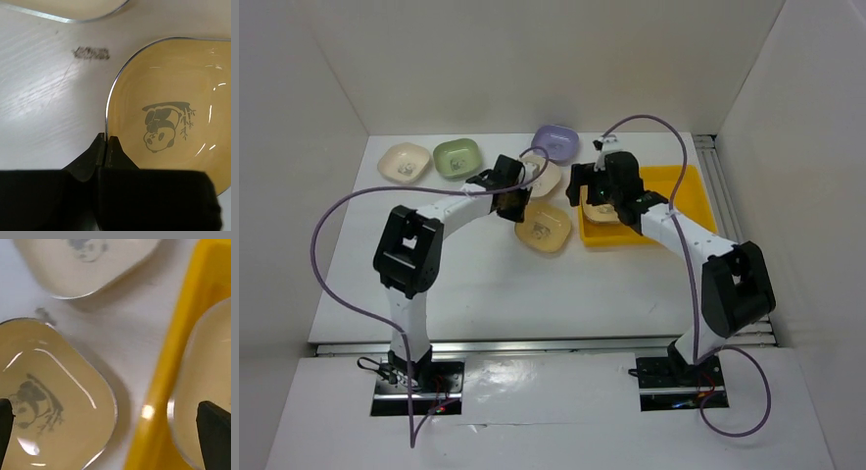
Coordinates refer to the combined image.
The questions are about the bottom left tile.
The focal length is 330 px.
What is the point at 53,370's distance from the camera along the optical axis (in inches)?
12.39

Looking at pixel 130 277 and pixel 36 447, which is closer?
pixel 36 447

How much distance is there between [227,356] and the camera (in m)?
0.261

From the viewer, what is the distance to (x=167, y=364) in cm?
24.3

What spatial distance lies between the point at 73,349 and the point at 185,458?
0.447 feet

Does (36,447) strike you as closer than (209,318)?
No

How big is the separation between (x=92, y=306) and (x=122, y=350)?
0.056 metres

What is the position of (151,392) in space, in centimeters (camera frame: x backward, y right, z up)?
(-24.3, 2.7, -2.9)

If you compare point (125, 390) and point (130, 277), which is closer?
point (125, 390)

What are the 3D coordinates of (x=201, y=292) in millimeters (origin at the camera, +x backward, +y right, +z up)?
(-264, 69, 50)

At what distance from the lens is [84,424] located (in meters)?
0.304

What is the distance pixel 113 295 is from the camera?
331 mm

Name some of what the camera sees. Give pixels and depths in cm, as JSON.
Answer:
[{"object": "yellow plate", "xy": [28, 410], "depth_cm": 31.7}]

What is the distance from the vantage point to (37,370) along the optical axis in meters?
0.317

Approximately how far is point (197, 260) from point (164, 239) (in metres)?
0.089

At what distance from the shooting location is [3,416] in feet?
0.450

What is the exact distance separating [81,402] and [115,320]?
3.43 inches

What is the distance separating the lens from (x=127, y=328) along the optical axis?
320 millimetres
